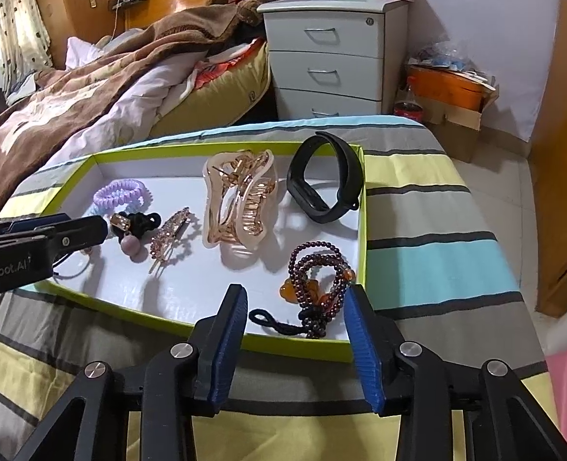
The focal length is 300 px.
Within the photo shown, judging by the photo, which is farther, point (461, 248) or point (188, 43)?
point (188, 43)

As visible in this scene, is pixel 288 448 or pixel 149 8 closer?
pixel 288 448

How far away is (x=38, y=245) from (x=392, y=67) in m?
1.008

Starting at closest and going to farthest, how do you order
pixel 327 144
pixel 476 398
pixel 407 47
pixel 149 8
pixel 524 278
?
pixel 476 398 < pixel 327 144 < pixel 524 278 < pixel 407 47 < pixel 149 8

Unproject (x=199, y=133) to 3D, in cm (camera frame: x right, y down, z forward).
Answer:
(-9.6, -11.0, 31.8)

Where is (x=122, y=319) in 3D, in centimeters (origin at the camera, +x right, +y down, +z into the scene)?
(-10.5, 5.8, 16.8)

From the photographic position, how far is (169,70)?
0.703 meters

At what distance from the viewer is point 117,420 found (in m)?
0.060

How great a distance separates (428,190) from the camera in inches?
8.55

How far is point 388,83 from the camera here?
0.821 meters

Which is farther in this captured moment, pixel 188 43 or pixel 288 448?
pixel 188 43

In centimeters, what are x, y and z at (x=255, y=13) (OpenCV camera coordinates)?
(-10.1, -72.3, 80.2)

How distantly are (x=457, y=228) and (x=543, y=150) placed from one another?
106.8cm

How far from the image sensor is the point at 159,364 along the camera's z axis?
73 mm

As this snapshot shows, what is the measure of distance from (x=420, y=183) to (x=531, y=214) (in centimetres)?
94.6

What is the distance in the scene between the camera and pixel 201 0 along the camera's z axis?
1219 mm

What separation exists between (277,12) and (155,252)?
87.5cm

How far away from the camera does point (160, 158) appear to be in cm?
25.7

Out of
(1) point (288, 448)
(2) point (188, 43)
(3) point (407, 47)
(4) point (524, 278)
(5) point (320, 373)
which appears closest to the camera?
(1) point (288, 448)

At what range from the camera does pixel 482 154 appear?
3.340 ft

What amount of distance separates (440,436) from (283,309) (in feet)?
0.414

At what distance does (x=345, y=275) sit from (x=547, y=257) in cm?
83.8

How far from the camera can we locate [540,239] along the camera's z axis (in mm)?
687
